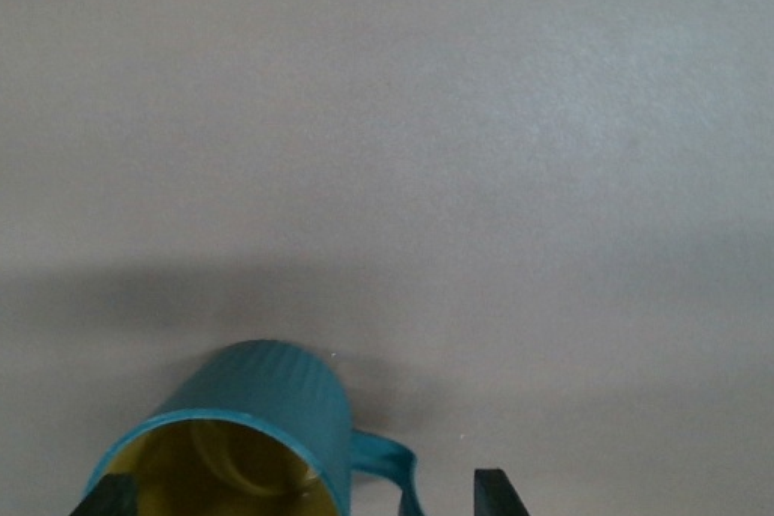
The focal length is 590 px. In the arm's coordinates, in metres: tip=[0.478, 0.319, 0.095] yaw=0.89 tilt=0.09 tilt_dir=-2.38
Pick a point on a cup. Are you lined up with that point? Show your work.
Cup: pixel (241, 464)
Where the gripper would land: (320, 433)
Error right in the image ≈ -0.040 m
Error up in the image ≈ -0.032 m
Image right, in the arm's axes = (cos(yaw), sin(yaw)) = (cos(0.89), sin(0.89)) = (0.629, 0.777)
Image up, in the arm's axes = (-sin(yaw), cos(yaw)) = (-0.777, 0.629)
Move = error right × image right + error up × image up = -0.040 × (0.629, 0.777) + (-0.032) × (-0.777, 0.629) = (0.000, -0.051) m
Target = tip + move = (0.478, 0.319) + (0.000, -0.051) = (0.478, 0.268) m
Length of the move = √(0.000² + (-0.051)²) = 0.051 m
Lined up (within 0.02 m)? 0.051 ≥ 0.02, so no
